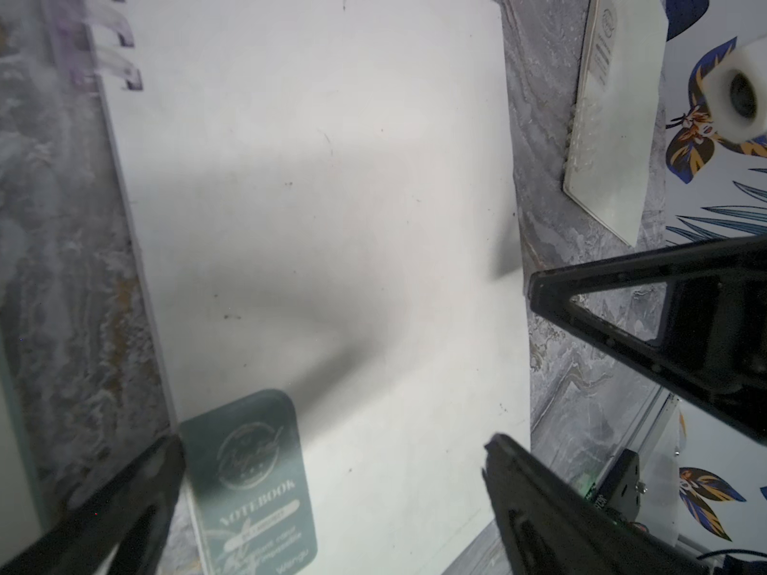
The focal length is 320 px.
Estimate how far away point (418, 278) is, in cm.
14.5
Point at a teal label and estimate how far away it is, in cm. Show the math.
Location: (242, 442)
Edges: (195, 498), (305, 477)
Size in the image = √((305 − 195)² + (498 − 477)²) = 112 px
True size ≈ 3.9 cm
Distance from the camera = focal length × true size / size in the image = 320 × 3.9 / 112 = 11.1 cm
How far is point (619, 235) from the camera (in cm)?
27.9
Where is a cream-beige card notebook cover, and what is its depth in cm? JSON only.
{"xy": [606, 178], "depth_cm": 25.3}
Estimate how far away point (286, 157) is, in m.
0.108
